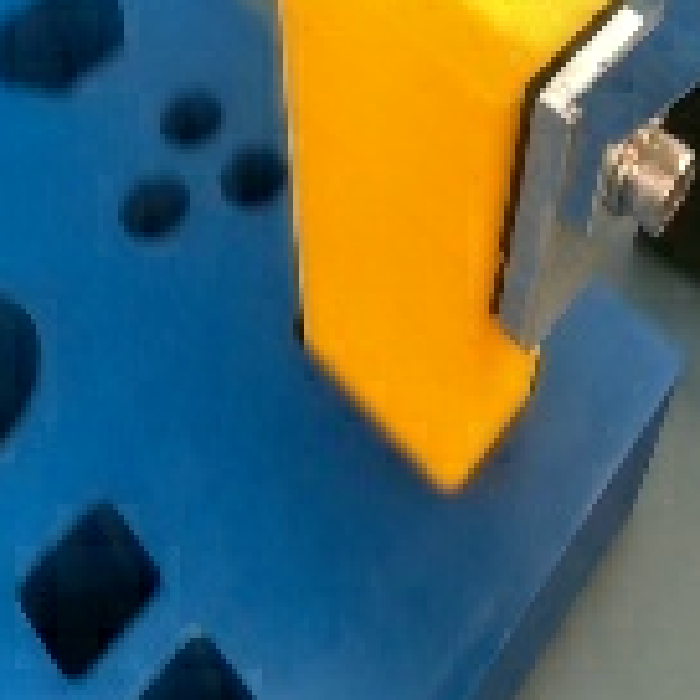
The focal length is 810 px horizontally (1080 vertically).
[INFO] estimated depth of pixel 476,506: 17 centimeters
[INFO] farther of pixel 584,146 and pixel 12,275: Pixel 12,275
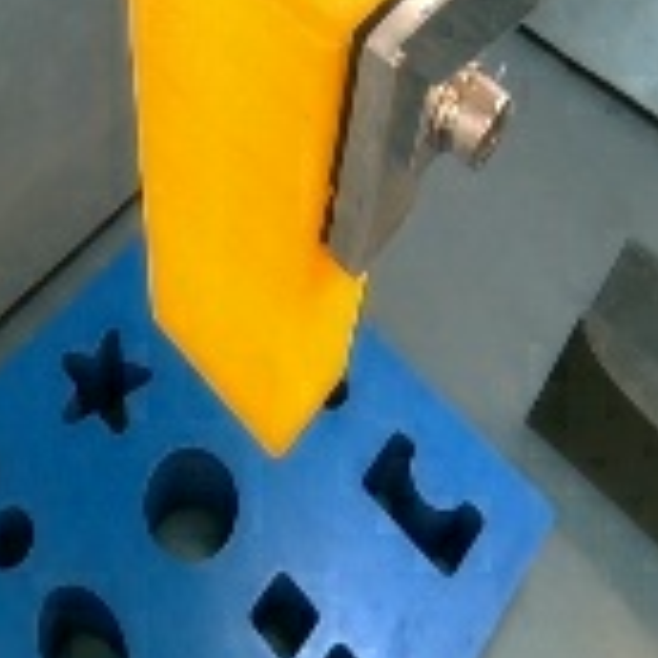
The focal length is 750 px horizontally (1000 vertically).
[INFO] estimated depth of pixel 216,355: 17 centimeters
[INFO] farther of pixel 574,7 and pixel 212,298: Pixel 574,7
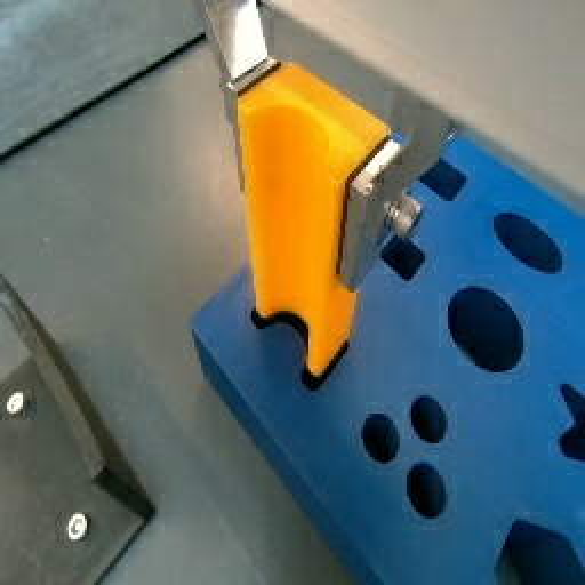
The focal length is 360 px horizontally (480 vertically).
[INFO] estimated depth of pixel 103,380: 24 centimeters
[INFO] farther of pixel 140,190 and pixel 442,517: Pixel 140,190
